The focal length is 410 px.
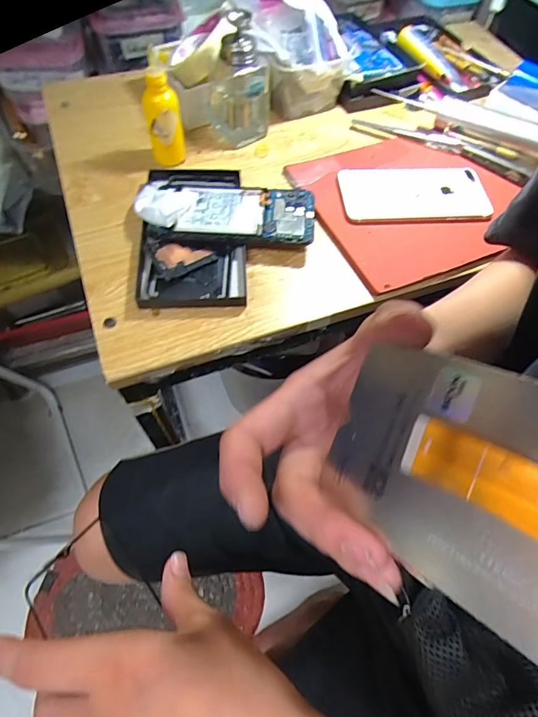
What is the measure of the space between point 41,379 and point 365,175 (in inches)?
39.64

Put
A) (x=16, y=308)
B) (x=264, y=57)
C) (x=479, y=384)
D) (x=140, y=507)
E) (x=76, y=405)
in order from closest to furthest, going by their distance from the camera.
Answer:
(x=479, y=384) → (x=140, y=507) → (x=264, y=57) → (x=16, y=308) → (x=76, y=405)

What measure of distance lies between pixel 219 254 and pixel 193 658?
0.33 meters

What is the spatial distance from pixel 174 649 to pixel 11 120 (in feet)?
2.54

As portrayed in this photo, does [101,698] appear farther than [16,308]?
No

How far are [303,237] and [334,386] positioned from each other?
226 millimetres

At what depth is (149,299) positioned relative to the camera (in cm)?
36.3

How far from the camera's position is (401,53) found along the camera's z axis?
1.822ft

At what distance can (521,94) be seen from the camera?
1.583 feet

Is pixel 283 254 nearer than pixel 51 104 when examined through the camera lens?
Yes

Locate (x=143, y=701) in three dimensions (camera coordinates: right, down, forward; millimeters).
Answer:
(-58, 158, 189)

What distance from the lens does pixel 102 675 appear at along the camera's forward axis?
7.76 inches

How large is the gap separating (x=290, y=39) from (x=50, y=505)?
103.6cm

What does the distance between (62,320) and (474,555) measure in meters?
1.07

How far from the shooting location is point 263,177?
0.49 m

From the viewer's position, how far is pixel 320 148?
1.654 ft

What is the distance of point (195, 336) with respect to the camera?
36.0 centimetres

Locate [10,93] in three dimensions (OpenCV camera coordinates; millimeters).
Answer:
(-389, -399, 620)

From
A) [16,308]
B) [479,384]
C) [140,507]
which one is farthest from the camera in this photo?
[16,308]

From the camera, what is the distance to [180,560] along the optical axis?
281 mm

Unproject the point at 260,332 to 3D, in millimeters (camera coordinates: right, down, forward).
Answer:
(-7, -23, 365)

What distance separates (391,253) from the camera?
41.2 centimetres

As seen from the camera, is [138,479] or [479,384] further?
[138,479]
